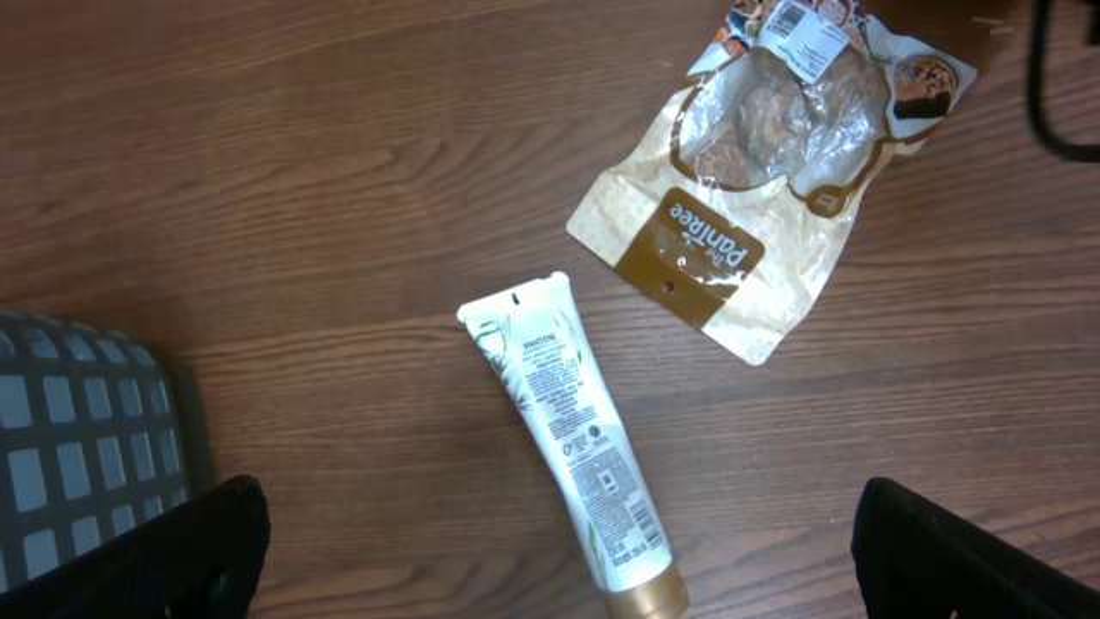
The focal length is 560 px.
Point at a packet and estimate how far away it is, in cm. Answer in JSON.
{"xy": [715, 217], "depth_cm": 35.5}
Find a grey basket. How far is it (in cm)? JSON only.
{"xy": [105, 463], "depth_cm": 28.2}
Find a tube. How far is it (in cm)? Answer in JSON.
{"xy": [525, 327], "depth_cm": 34.5}
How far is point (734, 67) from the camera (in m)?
0.353
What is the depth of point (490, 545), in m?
0.364
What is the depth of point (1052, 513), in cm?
33.6
